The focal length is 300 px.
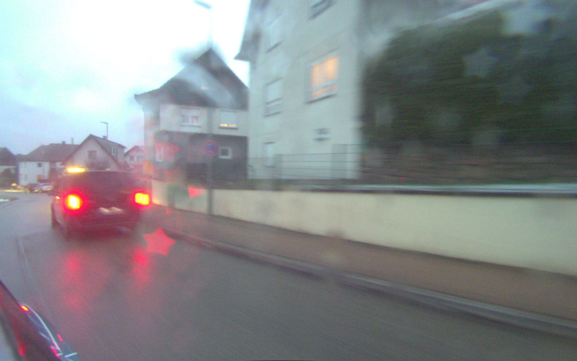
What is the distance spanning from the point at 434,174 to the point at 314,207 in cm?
309

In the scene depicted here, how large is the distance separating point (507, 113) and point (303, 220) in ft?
16.6

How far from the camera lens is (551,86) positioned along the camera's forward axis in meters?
5.60

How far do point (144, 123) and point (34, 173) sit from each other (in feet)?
163

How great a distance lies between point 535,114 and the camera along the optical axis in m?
5.80

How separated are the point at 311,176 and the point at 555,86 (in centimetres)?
715

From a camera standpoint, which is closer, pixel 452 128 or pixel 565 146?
pixel 565 146

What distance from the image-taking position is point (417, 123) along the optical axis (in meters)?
7.55

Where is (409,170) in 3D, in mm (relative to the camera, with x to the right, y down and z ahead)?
(3309, -234, 7926)

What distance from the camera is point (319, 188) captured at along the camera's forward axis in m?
8.49

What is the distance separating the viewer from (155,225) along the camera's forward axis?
808cm

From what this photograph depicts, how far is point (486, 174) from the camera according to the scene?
666 cm

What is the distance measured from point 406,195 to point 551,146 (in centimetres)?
302

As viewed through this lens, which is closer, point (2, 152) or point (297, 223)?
point (297, 223)

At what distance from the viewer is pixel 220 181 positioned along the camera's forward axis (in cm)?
1457

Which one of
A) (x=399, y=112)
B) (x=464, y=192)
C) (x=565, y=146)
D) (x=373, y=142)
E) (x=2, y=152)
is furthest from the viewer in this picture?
(x=2, y=152)

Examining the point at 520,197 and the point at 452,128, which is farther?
the point at 452,128

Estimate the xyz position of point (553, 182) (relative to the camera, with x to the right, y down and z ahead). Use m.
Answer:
(5.25, 0.05, 5.84)

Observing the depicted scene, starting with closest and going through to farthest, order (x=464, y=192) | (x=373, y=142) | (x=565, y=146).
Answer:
(x=464, y=192) → (x=565, y=146) → (x=373, y=142)

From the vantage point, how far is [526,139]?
20.0ft

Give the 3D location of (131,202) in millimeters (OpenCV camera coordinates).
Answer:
(-3910, 582, 7694)

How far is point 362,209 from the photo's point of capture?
21.7ft

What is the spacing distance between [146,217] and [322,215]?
4545 mm
